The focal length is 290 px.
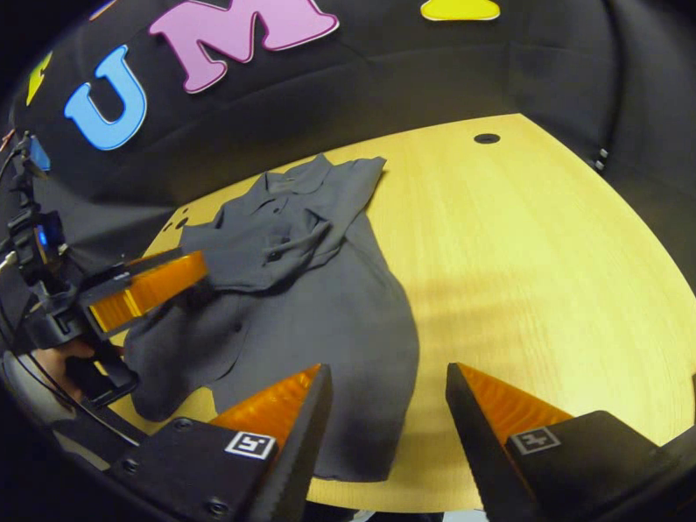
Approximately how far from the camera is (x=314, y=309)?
324 millimetres

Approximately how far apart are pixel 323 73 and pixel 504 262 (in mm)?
515

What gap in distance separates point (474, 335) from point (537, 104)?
63.5cm

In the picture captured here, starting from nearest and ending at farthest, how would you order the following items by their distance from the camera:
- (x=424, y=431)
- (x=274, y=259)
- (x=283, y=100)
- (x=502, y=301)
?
(x=424, y=431) → (x=502, y=301) → (x=274, y=259) → (x=283, y=100)

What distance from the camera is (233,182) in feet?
2.454

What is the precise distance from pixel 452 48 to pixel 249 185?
0.617 metres

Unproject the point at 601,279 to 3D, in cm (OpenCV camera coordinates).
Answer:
(25.6, 2.6, 20.0)

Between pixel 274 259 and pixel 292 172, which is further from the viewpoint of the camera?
pixel 292 172

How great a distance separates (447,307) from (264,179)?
55.8cm

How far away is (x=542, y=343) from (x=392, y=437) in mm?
159

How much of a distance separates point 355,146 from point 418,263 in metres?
0.444

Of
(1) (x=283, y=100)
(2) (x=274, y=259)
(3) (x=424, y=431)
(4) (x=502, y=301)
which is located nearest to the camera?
(3) (x=424, y=431)

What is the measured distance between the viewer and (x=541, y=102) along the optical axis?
0.438m

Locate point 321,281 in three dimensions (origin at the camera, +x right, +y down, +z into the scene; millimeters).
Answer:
(-33, 30, 353)

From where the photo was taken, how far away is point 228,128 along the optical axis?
1.834 feet

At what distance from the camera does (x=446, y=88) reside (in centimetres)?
46.9

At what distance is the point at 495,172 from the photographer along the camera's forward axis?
385 millimetres

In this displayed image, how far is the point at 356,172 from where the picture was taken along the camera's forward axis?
458 millimetres

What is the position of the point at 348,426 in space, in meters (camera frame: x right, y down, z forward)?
(-0.004, 0.164, 0.206)

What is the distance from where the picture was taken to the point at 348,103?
52.3 centimetres

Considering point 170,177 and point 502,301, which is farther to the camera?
point 170,177

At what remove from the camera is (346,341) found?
0.902ft

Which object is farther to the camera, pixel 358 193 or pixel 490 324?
pixel 358 193
